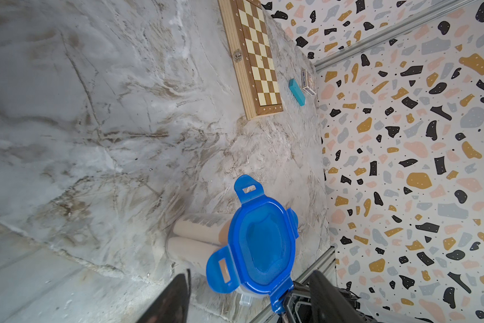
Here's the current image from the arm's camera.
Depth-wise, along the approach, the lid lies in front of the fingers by 59 mm.
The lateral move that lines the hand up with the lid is 2 mm to the right.
